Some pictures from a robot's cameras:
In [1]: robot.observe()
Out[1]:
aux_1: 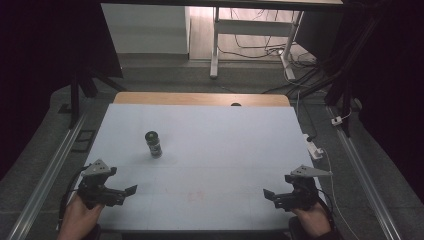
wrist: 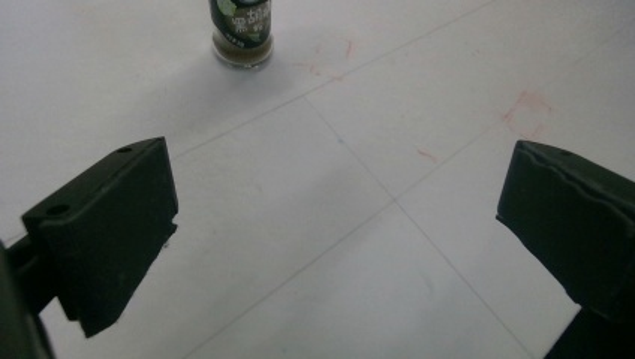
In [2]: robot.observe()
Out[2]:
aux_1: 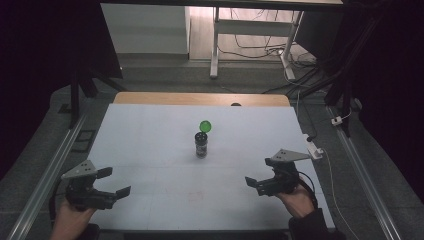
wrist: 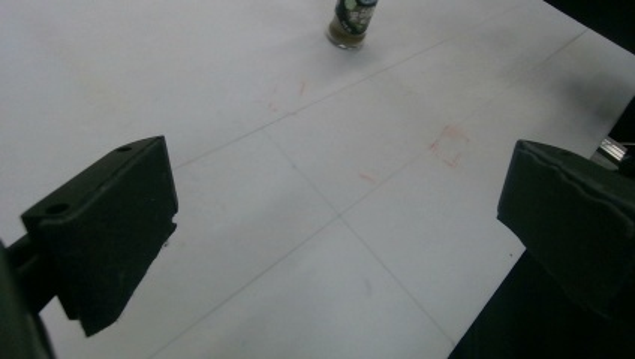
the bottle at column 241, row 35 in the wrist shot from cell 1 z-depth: 198 mm
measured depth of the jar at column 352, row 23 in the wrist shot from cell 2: 310 mm
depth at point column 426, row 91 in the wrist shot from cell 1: 237 mm
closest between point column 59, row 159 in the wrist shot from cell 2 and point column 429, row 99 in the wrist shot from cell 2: point column 59, row 159 in the wrist shot from cell 2
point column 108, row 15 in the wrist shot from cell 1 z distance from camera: 227 mm
